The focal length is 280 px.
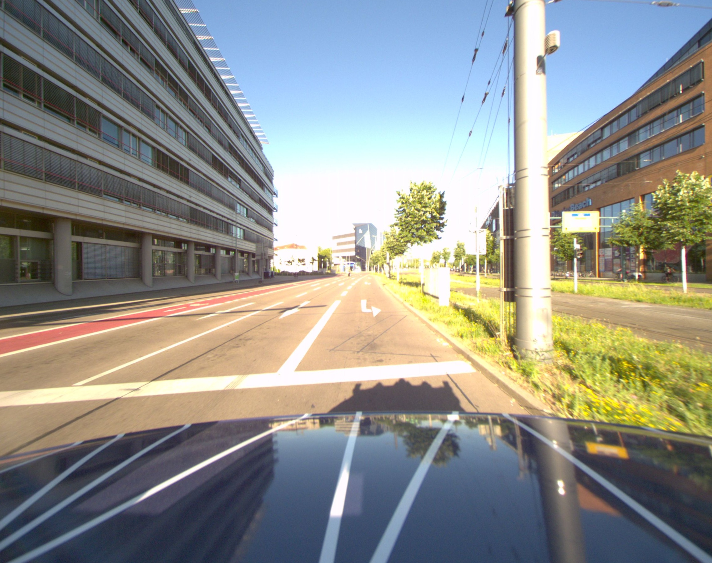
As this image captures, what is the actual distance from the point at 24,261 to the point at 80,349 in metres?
11.8

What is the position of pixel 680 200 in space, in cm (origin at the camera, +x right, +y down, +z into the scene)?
(1593, -398, 1360)

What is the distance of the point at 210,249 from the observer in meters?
31.9

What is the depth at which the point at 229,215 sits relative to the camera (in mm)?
33612

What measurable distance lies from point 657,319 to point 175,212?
2887 cm

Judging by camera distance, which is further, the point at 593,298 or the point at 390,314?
the point at 593,298

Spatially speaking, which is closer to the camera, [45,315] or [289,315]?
[289,315]

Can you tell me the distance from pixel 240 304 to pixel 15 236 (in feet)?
33.2

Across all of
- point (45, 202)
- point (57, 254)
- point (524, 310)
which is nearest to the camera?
point (524, 310)

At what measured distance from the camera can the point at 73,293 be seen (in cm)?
1518

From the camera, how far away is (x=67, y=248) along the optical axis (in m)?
14.6

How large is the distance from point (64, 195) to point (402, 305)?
1708 centimetres

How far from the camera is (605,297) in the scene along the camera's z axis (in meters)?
15.5

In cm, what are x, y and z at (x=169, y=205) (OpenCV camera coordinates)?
(-1450, -594, 2215)

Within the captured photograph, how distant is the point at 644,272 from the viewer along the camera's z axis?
34.6 m

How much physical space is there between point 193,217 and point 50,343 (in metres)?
21.1

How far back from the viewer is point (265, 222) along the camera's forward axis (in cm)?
5148

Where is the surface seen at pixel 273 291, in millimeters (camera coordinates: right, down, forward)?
(-6673, 818, 23062)

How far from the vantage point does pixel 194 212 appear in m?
25.8

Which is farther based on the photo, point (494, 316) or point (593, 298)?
point (593, 298)

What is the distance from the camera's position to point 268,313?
11.6 meters

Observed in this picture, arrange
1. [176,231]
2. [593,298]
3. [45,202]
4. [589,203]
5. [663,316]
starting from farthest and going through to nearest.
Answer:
1. [589,203]
2. [176,231]
3. [593,298]
4. [45,202]
5. [663,316]

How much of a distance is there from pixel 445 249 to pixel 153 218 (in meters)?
50.5
